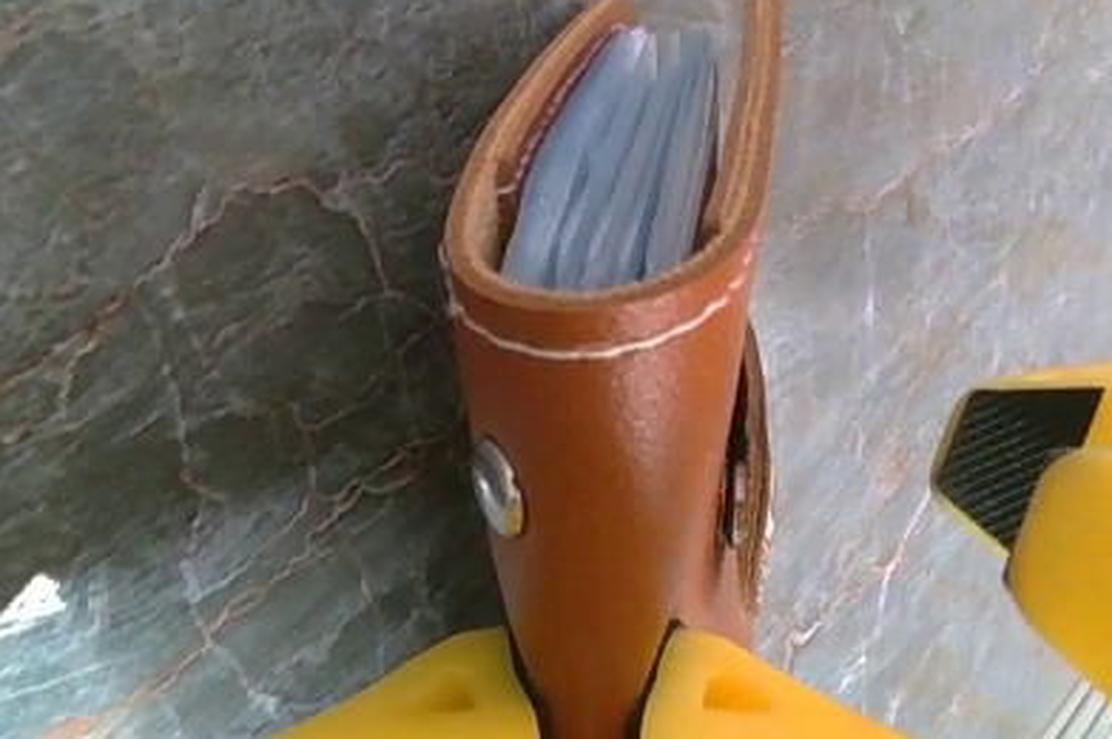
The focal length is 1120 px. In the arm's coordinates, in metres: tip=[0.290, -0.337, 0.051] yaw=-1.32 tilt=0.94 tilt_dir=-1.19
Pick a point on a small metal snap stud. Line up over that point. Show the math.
Small metal snap stud: pixel (496, 490)
Where the gripper would land: (293, 553)
Error right in the picture ≈ -0.013 m (as if seen from straight overhead; perspective puts the point's pixel right of the landing spot)
Error up in the picture ≈ 0.028 m
Picture right, in the arm's axes = (cos(yaw), sin(yaw)) = (cos(-1.32), sin(-1.32)) = (0.248, -0.969)
Picture up, in the arm's axes = (-sin(yaw), cos(yaw)) = (0.969, 0.248)
Move = error right × picture right + error up × picture up = -0.013 × (0.248, -0.969) + 0.028 × (0.969, 0.248) = (0.024, 0.020) m
New position = tip + move = (0.290, -0.337) + (0.024, 0.020) = (0.314, -0.317) m
Distance to move = √(0.024² + 0.020²) = 0.031 m
Already lined up (within 0.02 m)? 0.031 ≥ 0.02, so no
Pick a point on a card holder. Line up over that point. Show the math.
Card holder: pixel (618, 399)
Where the gripper would land: (293, 553)
Error right in the picture ≈ -0.011 m (as if seen from straight overhead; perspective puts the point's pixel right of the landing spot)
Error up in the picture ≈ 0.036 m
Picture right, in the arm's axes = (cos(yaw), sin(yaw)) = (cos(-1.32), sin(-1.32)) = (0.248, -0.969)
Picture up, in the arm's axes = (-sin(yaw), cos(yaw)) = (0.969, 0.248)
Move = error right × picture right + error up × picture up = -0.011 × (0.248, -0.969) + 0.036 × (0.969, 0.248) = (0.032, 0.020) m
New position = tip + move = (0.290, -0.337) + (0.032, 0.020) = (0.322, -0.317) m
Distance to move = √(0.032² + 0.020²) = 0.038 m
Already lined up (within 0.02 m)? 0.038 ≥ 0.02, so no
